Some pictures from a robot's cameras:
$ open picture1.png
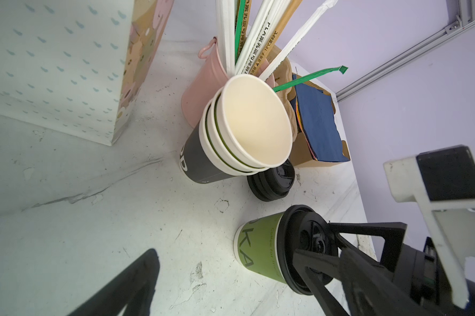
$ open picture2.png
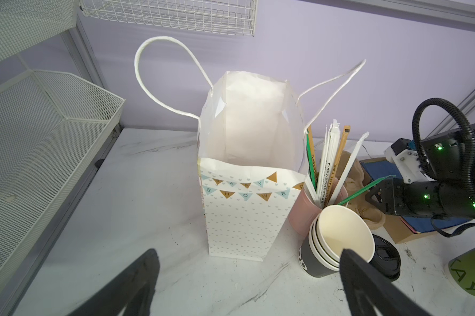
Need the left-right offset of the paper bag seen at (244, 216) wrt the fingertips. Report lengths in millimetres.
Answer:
11 mm to the left
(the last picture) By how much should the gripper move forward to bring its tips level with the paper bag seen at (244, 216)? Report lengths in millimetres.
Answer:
123 mm
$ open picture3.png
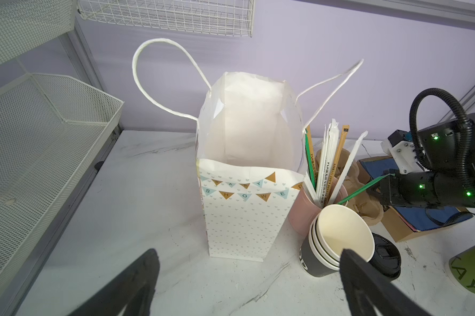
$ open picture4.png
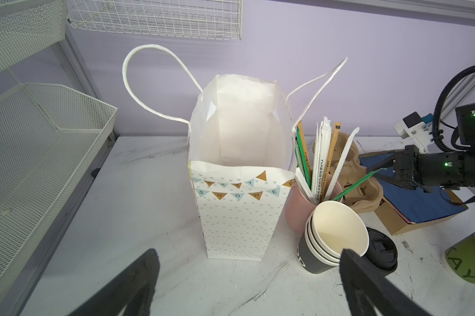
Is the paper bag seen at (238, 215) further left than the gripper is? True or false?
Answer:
True
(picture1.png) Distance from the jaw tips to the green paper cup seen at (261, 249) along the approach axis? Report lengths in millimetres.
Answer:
84 mm
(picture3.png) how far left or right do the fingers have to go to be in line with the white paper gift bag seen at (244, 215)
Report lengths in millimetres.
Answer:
11 mm to the left
